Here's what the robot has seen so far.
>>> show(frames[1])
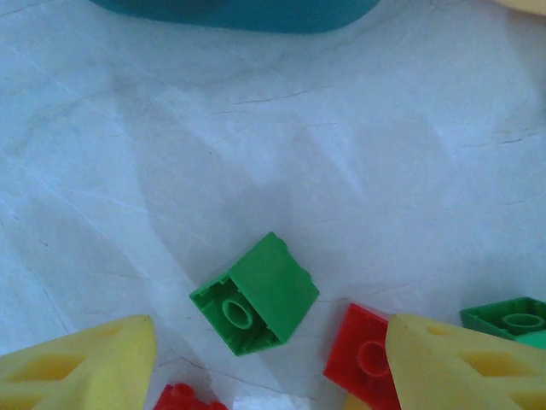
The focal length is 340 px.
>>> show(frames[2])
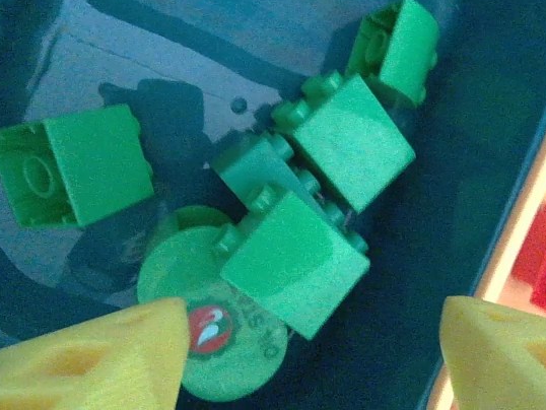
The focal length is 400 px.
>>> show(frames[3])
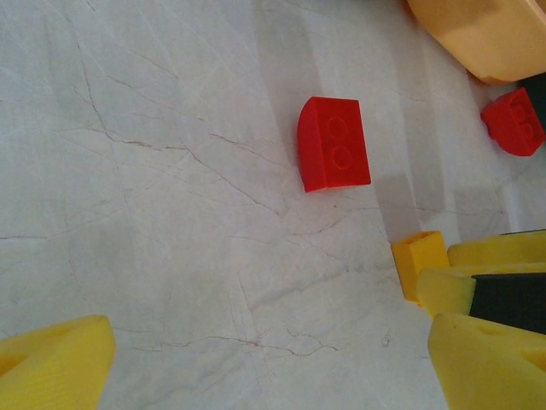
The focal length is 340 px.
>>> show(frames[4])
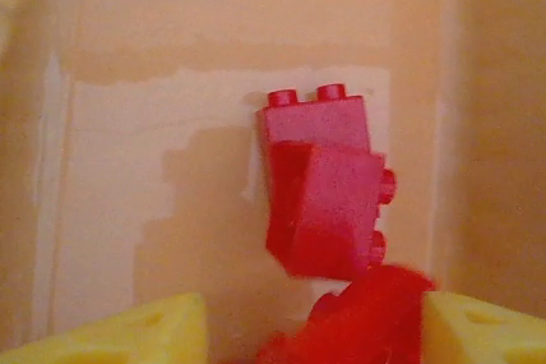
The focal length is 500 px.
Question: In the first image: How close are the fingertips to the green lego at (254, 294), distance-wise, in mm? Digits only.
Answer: 21

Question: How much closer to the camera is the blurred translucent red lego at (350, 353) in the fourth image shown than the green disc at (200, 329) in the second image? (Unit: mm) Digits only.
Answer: 31

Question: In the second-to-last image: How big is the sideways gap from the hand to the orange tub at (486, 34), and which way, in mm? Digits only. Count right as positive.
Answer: 150

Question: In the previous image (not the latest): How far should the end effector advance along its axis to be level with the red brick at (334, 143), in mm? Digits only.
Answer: 106

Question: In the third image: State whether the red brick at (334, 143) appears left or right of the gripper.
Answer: right

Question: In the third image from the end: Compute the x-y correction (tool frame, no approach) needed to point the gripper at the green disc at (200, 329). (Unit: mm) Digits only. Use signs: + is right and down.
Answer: -36, 30

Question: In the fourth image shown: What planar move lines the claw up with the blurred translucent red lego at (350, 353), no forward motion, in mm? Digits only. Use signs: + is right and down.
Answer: 7, 9

